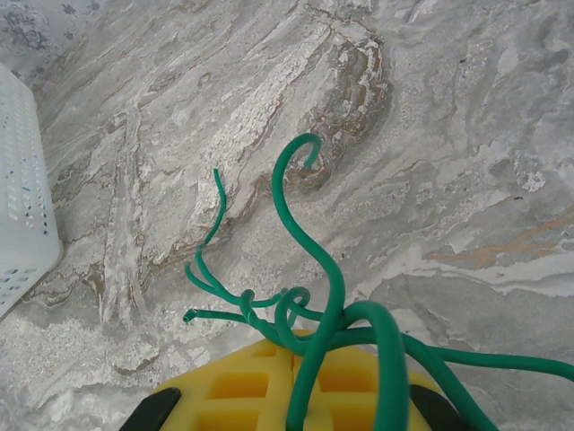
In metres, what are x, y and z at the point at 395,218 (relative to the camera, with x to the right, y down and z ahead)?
(0.052, 0.001, 0.170)

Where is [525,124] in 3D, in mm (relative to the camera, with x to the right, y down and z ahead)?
(106, -41, 155)

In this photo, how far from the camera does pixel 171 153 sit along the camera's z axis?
0.884ft

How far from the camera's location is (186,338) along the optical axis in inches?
8.14

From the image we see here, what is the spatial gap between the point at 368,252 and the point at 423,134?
0.218 feet

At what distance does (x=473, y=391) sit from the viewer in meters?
0.134

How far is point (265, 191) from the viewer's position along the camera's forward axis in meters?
0.213

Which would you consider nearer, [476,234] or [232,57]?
[476,234]

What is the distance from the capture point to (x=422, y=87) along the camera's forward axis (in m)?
0.185

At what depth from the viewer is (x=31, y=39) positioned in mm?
444

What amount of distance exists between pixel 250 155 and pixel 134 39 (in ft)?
0.780

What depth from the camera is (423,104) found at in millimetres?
182

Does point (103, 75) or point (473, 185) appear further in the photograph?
point (103, 75)

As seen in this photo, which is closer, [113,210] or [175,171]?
[175,171]

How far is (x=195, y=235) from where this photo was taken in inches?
9.04

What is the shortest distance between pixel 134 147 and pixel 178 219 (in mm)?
99

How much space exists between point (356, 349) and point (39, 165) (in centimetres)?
36.9

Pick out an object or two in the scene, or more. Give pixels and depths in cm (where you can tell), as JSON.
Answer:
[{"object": "marble table", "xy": [448, 135], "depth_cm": 17.0}, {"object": "green cables", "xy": [339, 292]}]
